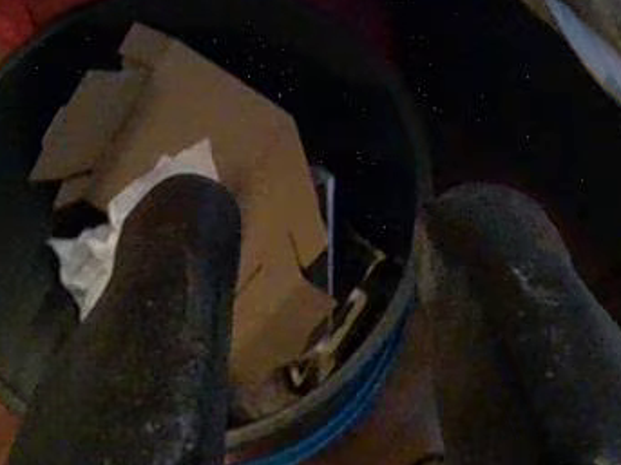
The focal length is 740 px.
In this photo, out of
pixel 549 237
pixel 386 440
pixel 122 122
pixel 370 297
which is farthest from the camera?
pixel 386 440

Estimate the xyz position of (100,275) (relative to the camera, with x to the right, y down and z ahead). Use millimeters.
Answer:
(-156, 31, 534)

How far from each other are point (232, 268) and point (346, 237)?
41.3 cm

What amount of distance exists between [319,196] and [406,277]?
138mm

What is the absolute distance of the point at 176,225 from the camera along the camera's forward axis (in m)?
0.085

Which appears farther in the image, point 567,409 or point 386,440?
point 386,440

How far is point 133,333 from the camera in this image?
0.221ft

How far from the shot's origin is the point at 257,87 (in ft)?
1.699

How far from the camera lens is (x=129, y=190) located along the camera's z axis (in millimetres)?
517

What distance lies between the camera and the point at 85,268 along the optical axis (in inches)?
21.20

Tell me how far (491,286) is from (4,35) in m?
0.455

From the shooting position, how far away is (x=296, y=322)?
0.468 meters

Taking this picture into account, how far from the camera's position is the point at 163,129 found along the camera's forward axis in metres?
0.517

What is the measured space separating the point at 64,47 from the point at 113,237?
5.45 inches

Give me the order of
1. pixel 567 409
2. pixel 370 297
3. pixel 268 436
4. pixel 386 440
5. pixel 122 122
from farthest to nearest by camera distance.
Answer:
pixel 386 440 > pixel 122 122 > pixel 370 297 > pixel 268 436 > pixel 567 409

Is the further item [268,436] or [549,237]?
[268,436]

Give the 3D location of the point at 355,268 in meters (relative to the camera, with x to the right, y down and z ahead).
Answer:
(0.028, 0.022, 0.478)

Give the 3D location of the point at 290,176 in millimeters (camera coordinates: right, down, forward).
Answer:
(-15, -39, 496)

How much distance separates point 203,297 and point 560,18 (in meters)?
0.453

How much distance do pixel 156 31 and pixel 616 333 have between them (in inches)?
17.89

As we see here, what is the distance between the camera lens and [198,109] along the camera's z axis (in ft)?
1.668

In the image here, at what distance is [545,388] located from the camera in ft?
0.213

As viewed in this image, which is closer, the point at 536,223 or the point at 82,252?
the point at 536,223
